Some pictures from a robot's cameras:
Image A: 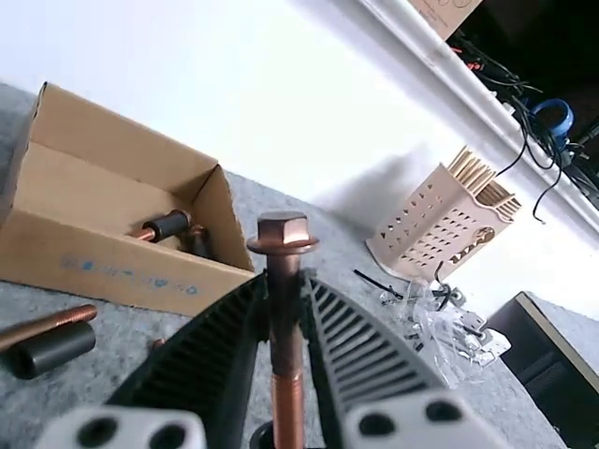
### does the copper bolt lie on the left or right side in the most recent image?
left

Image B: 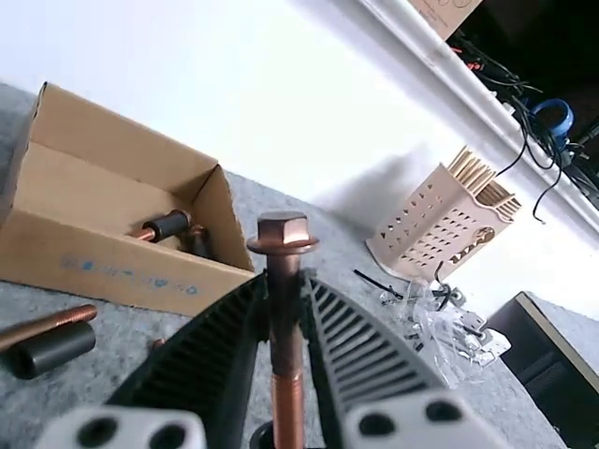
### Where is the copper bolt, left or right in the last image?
left

